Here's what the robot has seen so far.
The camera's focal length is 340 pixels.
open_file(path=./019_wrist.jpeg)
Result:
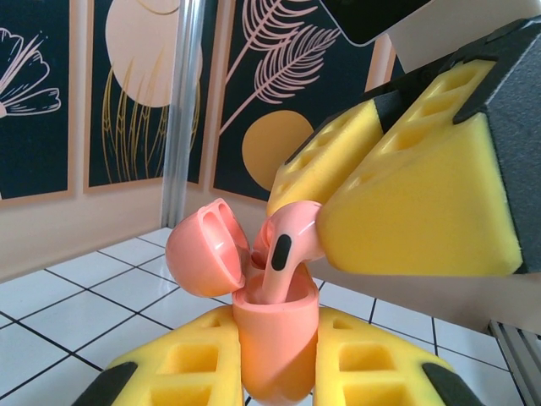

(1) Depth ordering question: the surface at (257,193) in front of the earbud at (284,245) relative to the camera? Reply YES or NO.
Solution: NO
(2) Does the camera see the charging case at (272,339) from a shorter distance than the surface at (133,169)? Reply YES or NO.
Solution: YES
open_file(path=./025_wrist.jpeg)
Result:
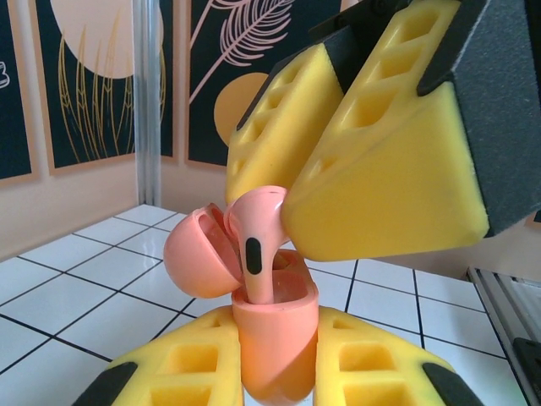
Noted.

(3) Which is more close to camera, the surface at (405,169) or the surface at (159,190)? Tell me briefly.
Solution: Closer: the surface at (405,169)
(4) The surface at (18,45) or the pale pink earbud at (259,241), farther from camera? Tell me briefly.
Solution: The farther one is the surface at (18,45).
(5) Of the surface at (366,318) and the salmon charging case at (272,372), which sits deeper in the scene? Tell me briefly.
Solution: The surface at (366,318) is further away.
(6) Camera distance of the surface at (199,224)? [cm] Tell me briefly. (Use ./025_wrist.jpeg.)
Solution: Looks like 8.8 cm.
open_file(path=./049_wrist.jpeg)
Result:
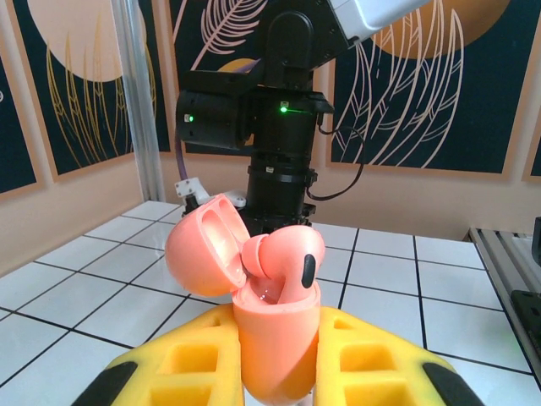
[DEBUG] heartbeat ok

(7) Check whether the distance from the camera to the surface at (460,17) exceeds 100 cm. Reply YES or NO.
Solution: NO
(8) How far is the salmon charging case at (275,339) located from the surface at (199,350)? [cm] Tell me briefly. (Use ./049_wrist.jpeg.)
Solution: Straight line: 1.6 cm.
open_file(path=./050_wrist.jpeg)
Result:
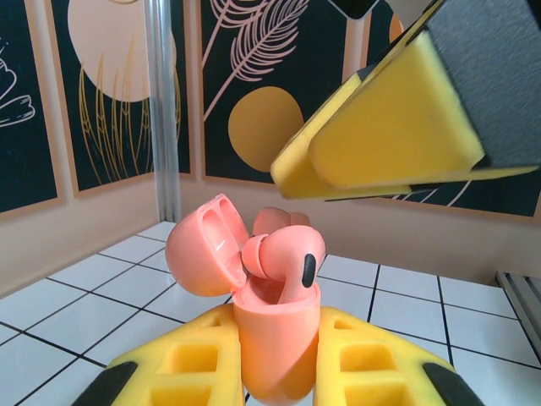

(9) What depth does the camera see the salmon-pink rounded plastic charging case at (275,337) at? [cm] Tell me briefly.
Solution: About 7.2 cm from the camera.
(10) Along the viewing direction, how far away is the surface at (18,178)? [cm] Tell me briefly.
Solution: Roughly 52.2 cm from the viewpoint.
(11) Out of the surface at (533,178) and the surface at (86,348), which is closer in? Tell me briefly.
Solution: It's the surface at (86,348).
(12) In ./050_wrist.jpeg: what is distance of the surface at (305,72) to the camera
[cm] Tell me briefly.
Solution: I'd estimate 65.6 cm.
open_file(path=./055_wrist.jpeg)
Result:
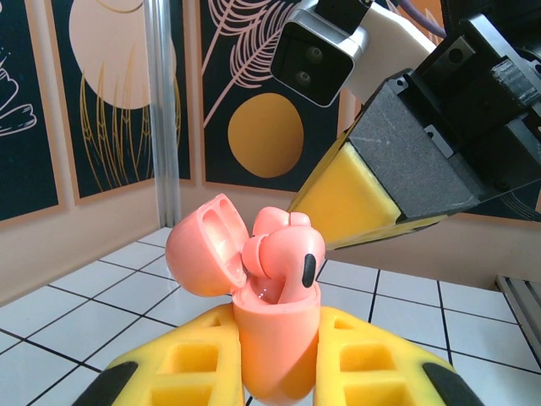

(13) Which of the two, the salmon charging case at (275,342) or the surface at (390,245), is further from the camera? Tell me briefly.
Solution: Probably the surface at (390,245).
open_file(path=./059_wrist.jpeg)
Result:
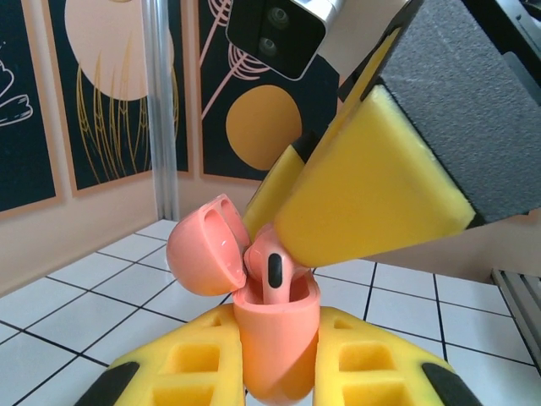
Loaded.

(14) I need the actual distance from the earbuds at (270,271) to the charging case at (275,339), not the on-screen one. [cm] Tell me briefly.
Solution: approx 1.5 cm
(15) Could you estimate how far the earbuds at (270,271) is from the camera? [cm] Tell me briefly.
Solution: Looks like 7.8 cm.
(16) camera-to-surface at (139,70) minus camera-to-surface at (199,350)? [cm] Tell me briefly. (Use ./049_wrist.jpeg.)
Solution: It's 68.3 cm deeper.
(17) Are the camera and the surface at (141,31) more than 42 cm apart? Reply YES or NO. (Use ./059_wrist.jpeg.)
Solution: YES
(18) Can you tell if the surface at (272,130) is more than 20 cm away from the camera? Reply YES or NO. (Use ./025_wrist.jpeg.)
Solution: NO
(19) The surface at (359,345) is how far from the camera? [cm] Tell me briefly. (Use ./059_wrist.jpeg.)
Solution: 7.0 cm.
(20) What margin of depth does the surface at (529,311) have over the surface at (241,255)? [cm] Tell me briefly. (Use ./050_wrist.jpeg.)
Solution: About 40.4 cm.
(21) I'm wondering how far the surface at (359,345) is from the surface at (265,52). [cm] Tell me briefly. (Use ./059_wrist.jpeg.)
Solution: I get 13.5 cm.
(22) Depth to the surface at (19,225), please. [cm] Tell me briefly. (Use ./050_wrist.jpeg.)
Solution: I'd say 53.3 cm.
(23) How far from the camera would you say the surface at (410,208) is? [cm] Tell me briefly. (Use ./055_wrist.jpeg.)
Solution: Its depth is about 11.7 cm.
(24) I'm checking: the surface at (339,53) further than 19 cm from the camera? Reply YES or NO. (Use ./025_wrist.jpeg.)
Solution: NO
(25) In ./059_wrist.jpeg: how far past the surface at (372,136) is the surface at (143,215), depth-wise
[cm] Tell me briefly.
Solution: Around 73.9 cm, I think.
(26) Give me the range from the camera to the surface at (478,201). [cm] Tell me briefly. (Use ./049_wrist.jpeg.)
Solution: 62.3 cm.
